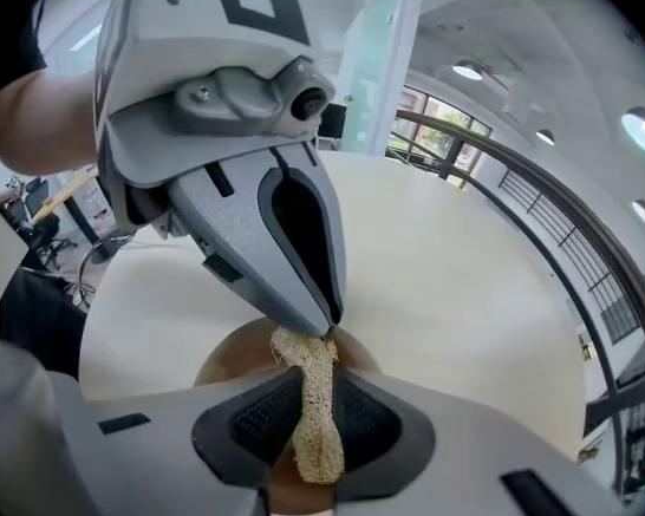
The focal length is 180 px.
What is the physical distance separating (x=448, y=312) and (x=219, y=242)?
0.819ft

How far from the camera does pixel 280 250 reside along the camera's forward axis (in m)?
0.096

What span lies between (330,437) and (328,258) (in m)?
0.107

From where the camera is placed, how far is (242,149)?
0.083 metres

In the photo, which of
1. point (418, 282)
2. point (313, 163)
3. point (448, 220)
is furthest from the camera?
point (448, 220)

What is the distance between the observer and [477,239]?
0.315 meters

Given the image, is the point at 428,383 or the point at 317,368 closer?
the point at 317,368

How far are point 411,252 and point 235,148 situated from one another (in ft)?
0.853

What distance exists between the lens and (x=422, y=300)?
0.663 ft

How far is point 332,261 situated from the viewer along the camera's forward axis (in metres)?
0.127

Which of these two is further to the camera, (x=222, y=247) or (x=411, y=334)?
(x=411, y=334)

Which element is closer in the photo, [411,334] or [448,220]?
[411,334]

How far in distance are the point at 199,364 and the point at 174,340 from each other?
0.043 m

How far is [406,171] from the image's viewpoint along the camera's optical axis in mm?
518

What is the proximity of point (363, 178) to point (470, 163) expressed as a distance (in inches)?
227.11

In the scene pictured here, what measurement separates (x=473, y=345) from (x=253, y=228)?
259 millimetres

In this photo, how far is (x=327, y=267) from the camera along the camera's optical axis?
0.126 meters

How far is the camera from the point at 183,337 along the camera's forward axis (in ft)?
0.483

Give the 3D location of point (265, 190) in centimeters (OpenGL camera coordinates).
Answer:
(-3.2, 3.8, -9.5)

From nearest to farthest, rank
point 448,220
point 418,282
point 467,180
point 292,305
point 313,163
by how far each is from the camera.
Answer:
point 292,305 → point 313,163 → point 418,282 → point 448,220 → point 467,180

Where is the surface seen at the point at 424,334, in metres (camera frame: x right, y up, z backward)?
(0.115, -0.083, -0.171)

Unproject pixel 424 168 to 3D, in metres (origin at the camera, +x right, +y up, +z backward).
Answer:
(2.536, 2.291, -3.941)

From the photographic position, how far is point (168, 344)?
139mm
